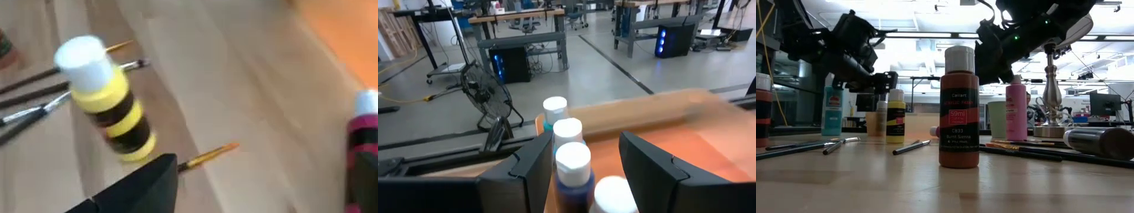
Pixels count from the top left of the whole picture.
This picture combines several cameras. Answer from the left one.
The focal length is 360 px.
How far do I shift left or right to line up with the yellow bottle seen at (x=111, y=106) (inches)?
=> 3.5 inches to the left
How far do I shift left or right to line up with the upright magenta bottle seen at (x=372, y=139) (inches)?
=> 2.9 inches to the right
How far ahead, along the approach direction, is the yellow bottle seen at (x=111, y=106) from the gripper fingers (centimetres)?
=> 11.0 centimetres
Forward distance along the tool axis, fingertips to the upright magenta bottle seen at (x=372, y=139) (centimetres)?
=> 10.6 centimetres
